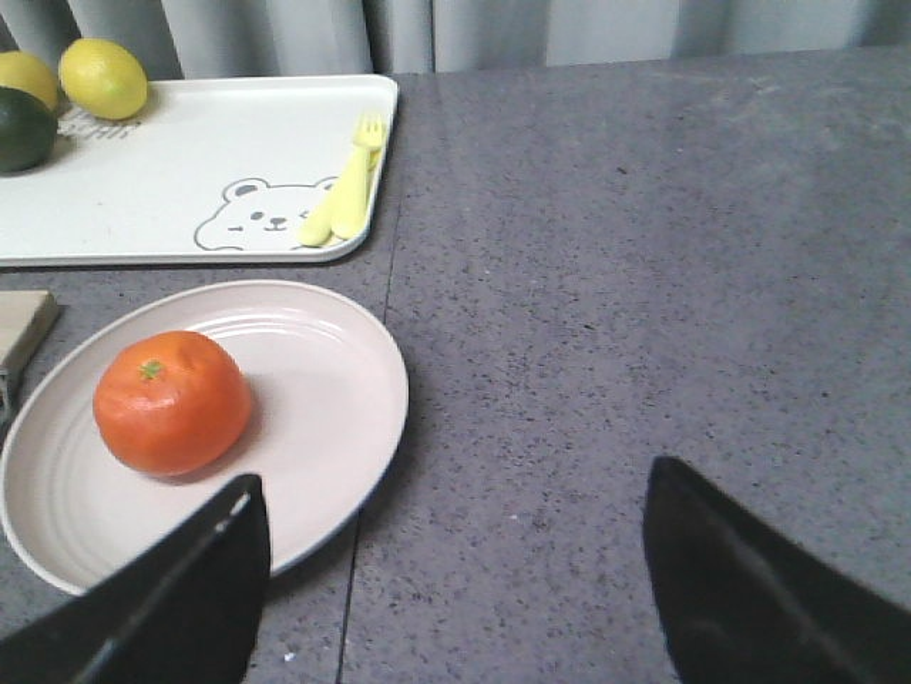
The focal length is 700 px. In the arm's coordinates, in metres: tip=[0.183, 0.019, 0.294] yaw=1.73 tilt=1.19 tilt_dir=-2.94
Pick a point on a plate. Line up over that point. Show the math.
Plate: pixel (320, 364)
Going straight down, the gripper lands: below the image
Offset right in the image: about -0.100 m
Offset up in the image: about 0.215 m
Image right, in the arm's axes = (cos(yaw), sin(yaw)) = (cos(1.73), sin(1.73)) = (-0.159, 0.987)
Image up, in the arm's axes = (-sin(yaw), cos(yaw)) = (-0.987, -0.159)
Move = offset right * image right + offset up * image up = -0.100 * (-0.159, 0.987) + 0.215 * (-0.987, -0.159) = (-0.196, -0.133) m
Goal = tip + move = (0.183, 0.019) + (-0.196, -0.133) = (-0.013, -0.114) m
Distance to move = sqrt((-0.196)^2 + (-0.133)^2) = 0.237 m
Lined up already (within 0.02 m)? 0.237 >= 0.02, so no
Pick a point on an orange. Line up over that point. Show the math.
Orange: pixel (172, 402)
Going straight down, the gripper lands: below the image
Offset right in the image: about -0.149 m
Offset up in the image: about 0.151 m
Image right, in the arm's axes = (cos(yaw), sin(yaw)) = (cos(1.73), sin(1.73)) = (-0.159, 0.987)
Image up, in the arm's axes = (-sin(yaw), cos(yaw)) = (-0.987, -0.159)
Move = offset right * image right + offset up * image up = -0.149 * (-0.159, 0.987) + 0.151 * (-0.987, -0.159) = (-0.125, -0.171) m
Goal = tip + move = (0.183, 0.019) + (-0.125, -0.171) = (0.058, -0.152) m
Distance to move = sqrt((-0.125)^2 + (-0.171)^2) = 0.212 m
Lined up already (within 0.02 m)? 0.212 >= 0.02, so no
